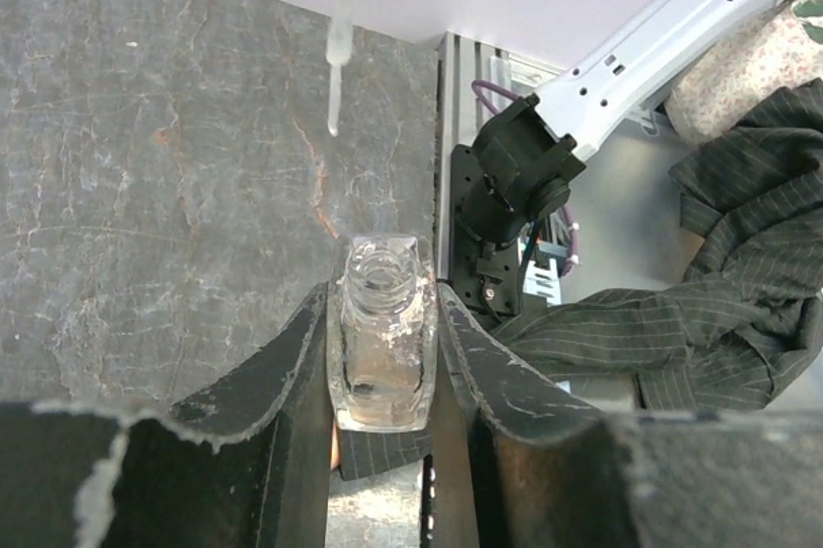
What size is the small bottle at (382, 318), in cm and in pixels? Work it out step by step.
Physical size ≈ 4.0 cm
Edges: (382, 235), (382, 431)
Apparent size = 431 - 235 = 196 px
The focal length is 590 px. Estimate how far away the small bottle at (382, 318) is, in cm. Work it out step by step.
Distance = focal length × physical size / apparent size = 590 × 4.0 / 196 = 12.0 cm
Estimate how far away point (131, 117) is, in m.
0.534
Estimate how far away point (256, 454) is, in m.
0.049
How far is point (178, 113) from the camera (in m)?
0.555
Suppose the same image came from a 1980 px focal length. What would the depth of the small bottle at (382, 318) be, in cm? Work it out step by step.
Distance = focal length × physical size / apparent size = 1980 × 4.0 / 196 = 40.4 cm
